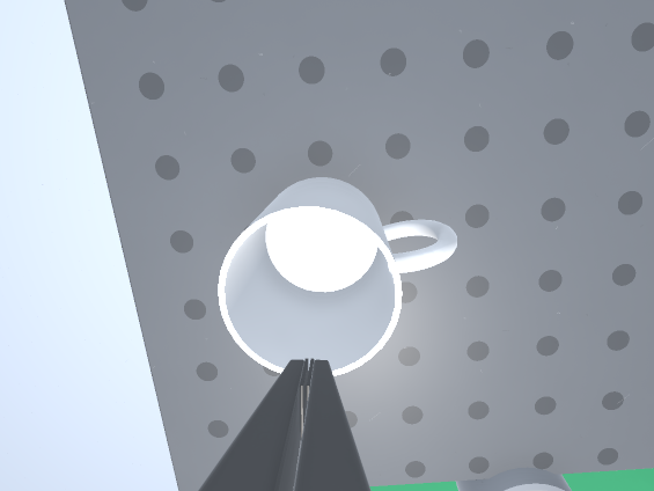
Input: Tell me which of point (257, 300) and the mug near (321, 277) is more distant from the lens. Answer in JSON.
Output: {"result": "mug near (321, 277)"}
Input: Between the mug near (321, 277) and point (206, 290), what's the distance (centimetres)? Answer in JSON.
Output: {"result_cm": 8.4}
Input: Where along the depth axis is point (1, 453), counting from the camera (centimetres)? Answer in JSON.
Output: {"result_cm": 122.5}
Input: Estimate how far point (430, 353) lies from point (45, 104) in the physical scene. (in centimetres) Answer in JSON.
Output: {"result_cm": 101.4}
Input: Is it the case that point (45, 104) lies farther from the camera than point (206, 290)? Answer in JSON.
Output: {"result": true}
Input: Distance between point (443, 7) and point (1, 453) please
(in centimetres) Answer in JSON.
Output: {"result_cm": 151.7}
